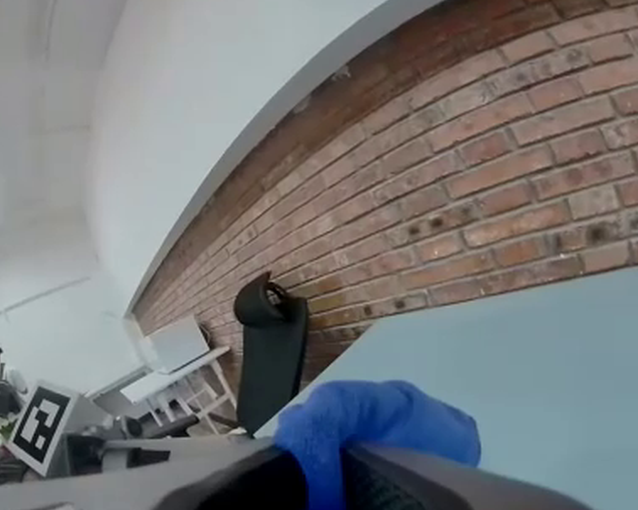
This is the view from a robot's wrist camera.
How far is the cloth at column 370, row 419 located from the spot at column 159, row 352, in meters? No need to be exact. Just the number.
1.52
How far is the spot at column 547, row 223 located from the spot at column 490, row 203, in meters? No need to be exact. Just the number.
0.13
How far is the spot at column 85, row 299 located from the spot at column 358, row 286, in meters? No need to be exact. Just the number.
3.61
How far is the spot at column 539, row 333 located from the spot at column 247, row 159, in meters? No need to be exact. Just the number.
1.01
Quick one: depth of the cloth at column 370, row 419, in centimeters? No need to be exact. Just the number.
9
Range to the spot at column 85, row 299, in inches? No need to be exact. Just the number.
101
